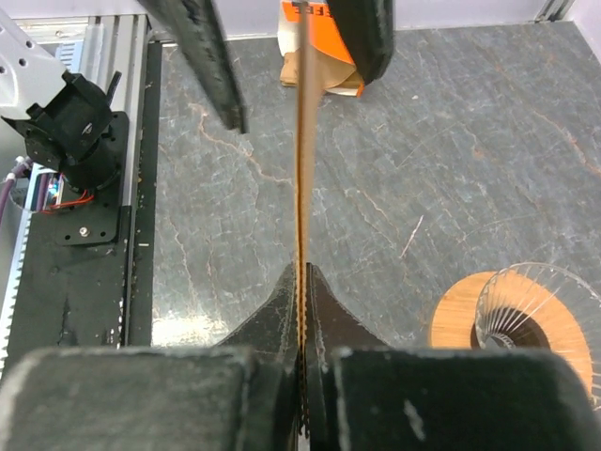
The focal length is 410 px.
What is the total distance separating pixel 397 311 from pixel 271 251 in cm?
16.1

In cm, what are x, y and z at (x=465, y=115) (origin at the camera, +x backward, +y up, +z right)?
(-59.0, 16.3, 24.3)

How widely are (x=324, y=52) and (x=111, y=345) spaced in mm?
450

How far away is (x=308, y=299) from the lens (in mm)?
107

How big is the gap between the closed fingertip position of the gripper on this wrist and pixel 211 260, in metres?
0.346

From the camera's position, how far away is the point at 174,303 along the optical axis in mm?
453

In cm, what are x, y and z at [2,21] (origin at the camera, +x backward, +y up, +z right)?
(-34.7, 17.4, -25.3)

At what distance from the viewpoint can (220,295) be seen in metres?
0.459

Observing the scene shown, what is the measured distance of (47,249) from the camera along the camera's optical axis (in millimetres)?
472

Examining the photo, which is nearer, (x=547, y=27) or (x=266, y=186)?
(x=266, y=186)

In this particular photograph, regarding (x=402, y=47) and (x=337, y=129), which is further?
(x=402, y=47)

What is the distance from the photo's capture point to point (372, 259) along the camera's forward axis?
0.483 m

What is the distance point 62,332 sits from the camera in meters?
0.431

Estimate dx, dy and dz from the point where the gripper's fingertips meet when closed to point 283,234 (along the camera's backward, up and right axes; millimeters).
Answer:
(-346, 7, -22)

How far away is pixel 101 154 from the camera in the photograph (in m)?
0.477

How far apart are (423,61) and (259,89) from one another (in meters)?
0.266

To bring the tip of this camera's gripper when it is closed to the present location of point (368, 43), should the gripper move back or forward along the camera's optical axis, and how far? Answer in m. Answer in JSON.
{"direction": "back", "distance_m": 0.060}

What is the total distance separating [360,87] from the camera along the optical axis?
0.589 m

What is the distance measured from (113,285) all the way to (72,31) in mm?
441

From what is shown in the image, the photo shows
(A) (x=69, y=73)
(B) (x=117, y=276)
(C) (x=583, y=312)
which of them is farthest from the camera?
(B) (x=117, y=276)

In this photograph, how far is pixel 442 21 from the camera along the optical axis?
0.728m

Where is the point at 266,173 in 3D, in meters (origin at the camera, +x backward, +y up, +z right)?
(-0.534, 0.069, -0.045)

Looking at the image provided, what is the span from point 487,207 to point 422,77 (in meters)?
0.235

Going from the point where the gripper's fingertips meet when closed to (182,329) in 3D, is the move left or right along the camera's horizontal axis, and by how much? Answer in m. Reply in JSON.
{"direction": "left", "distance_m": 0.129}

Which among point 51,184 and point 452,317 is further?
point 51,184

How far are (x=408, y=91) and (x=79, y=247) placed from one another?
0.496 metres

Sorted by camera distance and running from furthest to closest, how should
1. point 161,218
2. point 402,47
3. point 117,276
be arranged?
point 402,47 → point 161,218 → point 117,276
